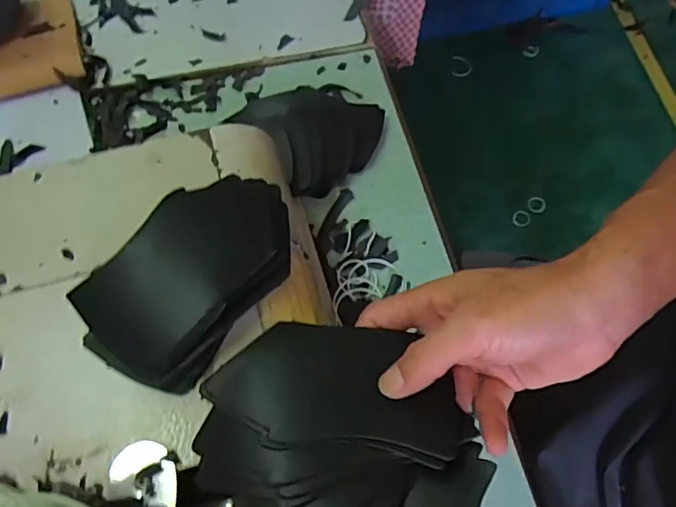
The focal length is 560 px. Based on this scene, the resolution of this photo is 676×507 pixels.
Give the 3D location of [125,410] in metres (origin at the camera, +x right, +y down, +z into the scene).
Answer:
(-0.122, 0.090, 0.319)

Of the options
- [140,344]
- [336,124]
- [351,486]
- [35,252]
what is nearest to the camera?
[351,486]

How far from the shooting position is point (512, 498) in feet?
1.422

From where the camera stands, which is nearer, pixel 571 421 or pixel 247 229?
pixel 247 229

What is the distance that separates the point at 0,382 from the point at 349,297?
10.80 inches

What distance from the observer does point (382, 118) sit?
1.954ft

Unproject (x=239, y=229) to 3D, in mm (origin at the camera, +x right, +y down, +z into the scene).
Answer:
(-60, -14, 340)

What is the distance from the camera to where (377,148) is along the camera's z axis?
58.2 centimetres

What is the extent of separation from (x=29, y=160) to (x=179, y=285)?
1.185ft

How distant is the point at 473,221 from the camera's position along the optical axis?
153.8cm

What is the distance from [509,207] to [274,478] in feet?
4.664

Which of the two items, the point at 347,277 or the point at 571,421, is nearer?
the point at 571,421

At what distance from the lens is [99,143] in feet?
1.915

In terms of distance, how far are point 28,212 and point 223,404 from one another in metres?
0.197

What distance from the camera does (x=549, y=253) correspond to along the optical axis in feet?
5.134

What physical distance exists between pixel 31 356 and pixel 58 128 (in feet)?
1.121

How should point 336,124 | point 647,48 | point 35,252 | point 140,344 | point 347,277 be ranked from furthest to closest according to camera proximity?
point 647,48 > point 336,124 > point 347,277 > point 35,252 > point 140,344

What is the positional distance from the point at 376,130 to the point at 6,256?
1.202 ft

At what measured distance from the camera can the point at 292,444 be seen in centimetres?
28.8

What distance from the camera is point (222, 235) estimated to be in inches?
13.22

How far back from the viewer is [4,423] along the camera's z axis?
1.037 ft

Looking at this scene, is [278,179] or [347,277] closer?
[278,179]

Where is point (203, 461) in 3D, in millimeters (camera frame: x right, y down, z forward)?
(-73, 112, 301)
